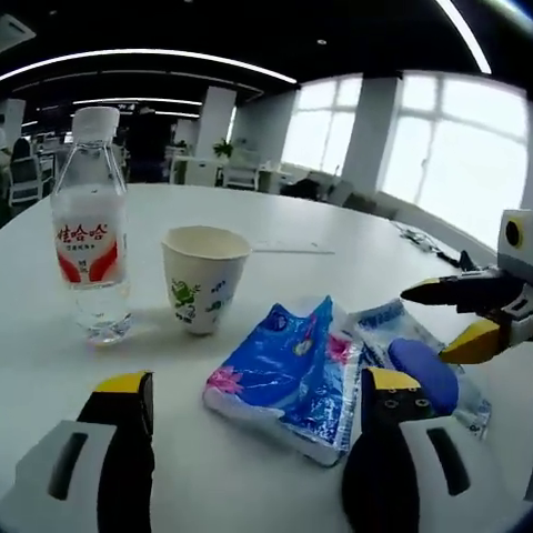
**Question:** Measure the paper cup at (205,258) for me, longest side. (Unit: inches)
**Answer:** 3.4 in

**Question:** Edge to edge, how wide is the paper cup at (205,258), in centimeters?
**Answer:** 5.9 cm

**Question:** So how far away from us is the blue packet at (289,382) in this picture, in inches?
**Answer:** 5.8 in

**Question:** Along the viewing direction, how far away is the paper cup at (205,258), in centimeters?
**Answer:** 15.7 cm

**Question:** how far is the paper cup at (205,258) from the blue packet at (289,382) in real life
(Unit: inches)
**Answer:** 4.0 in

